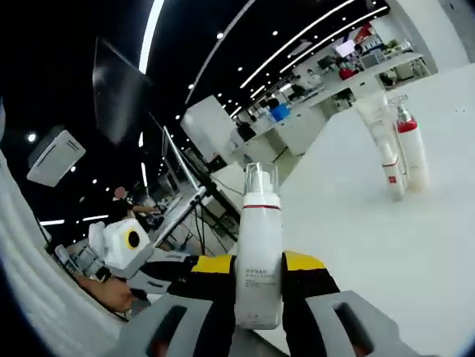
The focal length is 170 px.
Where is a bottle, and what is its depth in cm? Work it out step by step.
Location: (259, 256)
Opposite edges: (237, 245), (282, 246)
Size in the image = √((282 − 237)² + (246 − 245)²) = 45 px
Real size ≈ 2.8 cm
Depth = focal length × real size / size in the image = 170 × 2.8 / 45 = 10.6 cm
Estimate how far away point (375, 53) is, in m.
2.213
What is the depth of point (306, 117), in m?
2.625
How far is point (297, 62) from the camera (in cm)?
499.4
